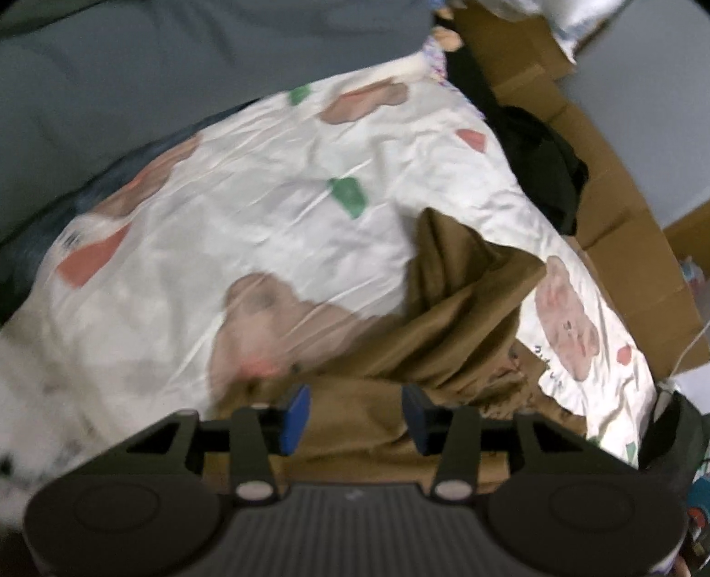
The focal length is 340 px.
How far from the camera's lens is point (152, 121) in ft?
0.965

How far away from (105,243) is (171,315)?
111mm

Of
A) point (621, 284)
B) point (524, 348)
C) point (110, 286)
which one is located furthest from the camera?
point (621, 284)

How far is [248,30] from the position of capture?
290 mm

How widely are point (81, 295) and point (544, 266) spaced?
1.616ft

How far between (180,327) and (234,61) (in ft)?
1.015

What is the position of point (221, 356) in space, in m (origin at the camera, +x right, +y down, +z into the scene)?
(-0.129, 0.064, 0.305)

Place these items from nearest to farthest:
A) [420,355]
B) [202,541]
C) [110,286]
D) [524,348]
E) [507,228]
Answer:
[202,541] → [110,286] → [420,355] → [524,348] → [507,228]

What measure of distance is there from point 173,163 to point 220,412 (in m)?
0.301

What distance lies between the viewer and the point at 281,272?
1.189 feet

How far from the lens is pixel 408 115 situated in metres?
0.501

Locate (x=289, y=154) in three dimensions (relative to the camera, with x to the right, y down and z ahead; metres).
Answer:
(-0.089, -0.184, 0.432)

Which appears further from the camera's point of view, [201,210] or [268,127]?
[268,127]

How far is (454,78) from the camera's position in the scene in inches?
25.69

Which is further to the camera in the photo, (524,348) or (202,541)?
(524,348)

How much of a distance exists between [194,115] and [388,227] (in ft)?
0.957

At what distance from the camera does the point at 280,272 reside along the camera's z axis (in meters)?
0.362

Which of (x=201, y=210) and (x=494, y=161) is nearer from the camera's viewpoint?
(x=201, y=210)

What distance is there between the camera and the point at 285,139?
440 millimetres

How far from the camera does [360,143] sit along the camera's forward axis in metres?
0.483

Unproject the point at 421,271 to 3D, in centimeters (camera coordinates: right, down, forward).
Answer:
(8.0, -2.1, 40.4)

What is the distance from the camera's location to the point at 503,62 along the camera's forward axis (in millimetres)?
611

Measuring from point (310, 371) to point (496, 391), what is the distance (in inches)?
9.12
